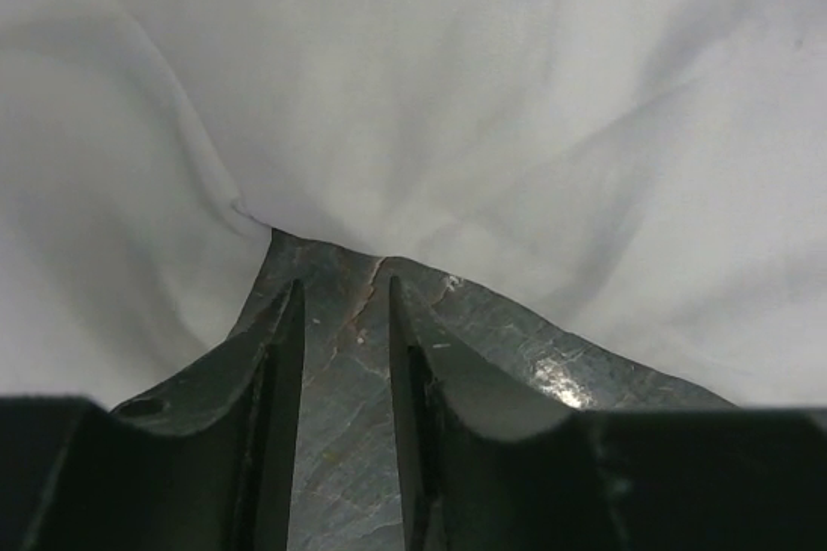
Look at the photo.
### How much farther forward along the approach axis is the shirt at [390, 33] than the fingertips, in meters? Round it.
0.04 meters or so.

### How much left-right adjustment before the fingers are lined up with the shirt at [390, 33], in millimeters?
Approximately 11 millimeters right.

